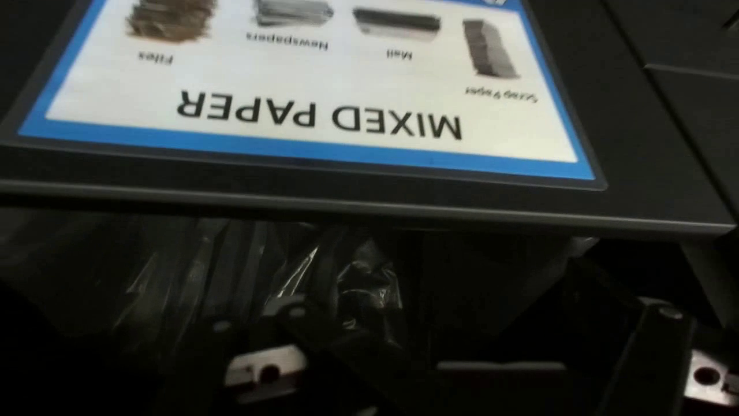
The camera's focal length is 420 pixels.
**Question:** How far does the camera sit from point (356, 279), in centimetres? No need to be exact.
**Answer:** Close to 55 cm.

**Question:** So is point (318, 118) further from the camera than 13 cm, would you say?
**Answer:** Yes

**Question:** Please report the distance between the lens and point (716, 24). I need it in centimetres. No need to be exact.
**Answer:** Approximately 36 cm.

**Question:** If I'm looking through this camera, how far away is point (426, 391), in centimetres? No need to be exact.
**Answer:** Approximately 8 cm.

